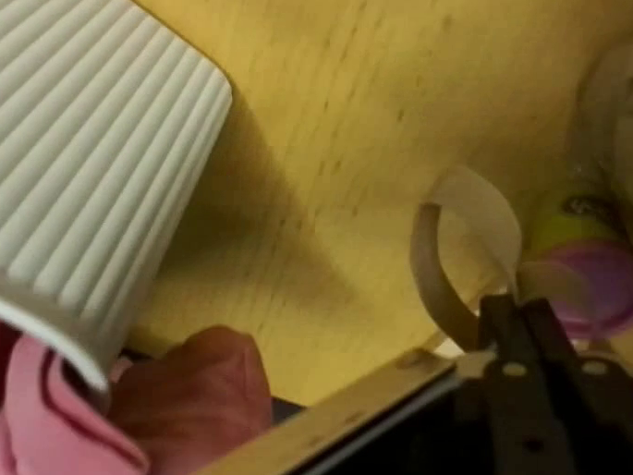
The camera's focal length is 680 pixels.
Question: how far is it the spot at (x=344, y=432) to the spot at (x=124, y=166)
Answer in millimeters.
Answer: approx 136 millimeters

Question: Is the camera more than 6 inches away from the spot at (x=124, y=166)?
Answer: Yes.

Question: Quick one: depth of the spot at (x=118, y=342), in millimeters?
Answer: I'd estimate 189 millimeters.

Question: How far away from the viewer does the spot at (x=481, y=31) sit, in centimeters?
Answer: 25.3 centimeters from the camera.

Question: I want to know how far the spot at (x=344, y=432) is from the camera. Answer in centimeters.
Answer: Its depth is about 10.4 centimeters.

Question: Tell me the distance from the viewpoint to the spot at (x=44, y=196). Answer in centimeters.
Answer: It's 18.8 centimeters away.

